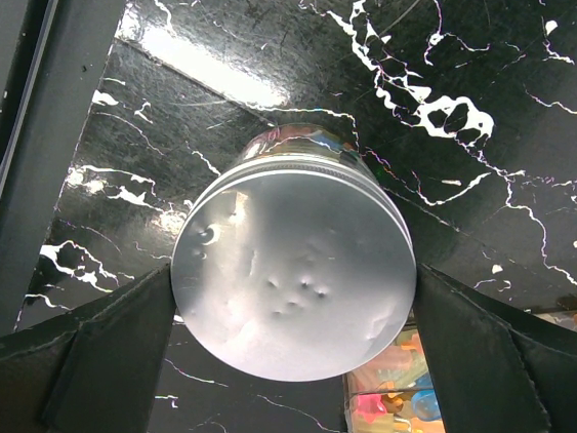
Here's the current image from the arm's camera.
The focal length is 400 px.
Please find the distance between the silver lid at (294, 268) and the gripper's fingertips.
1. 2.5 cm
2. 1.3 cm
2.
